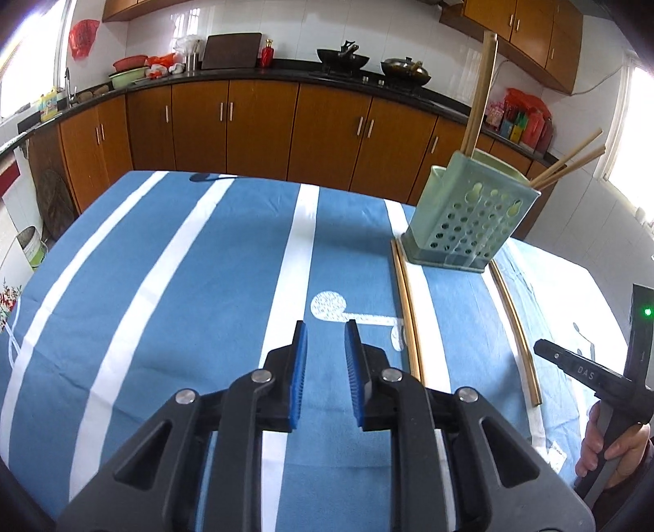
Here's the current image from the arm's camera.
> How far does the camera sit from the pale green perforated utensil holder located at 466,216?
0.236 meters.
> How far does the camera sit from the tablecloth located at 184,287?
0.203 meters.
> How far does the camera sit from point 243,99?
1.048 meters.
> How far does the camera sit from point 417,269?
0.282 meters.
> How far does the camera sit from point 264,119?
1.142 meters.
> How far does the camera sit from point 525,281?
0.315 meters.
